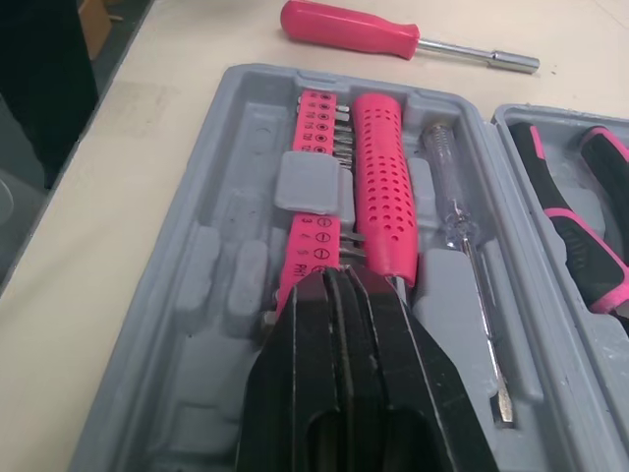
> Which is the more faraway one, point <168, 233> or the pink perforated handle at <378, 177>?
The pink perforated handle at <378, 177>.
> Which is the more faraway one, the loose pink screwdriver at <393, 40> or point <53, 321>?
The loose pink screwdriver at <393, 40>.
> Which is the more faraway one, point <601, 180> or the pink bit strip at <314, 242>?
Point <601, 180>.
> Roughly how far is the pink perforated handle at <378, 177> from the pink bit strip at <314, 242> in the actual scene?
3.9 cm.
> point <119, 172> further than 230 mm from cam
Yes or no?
No.
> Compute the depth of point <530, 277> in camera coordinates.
12.4 cm.
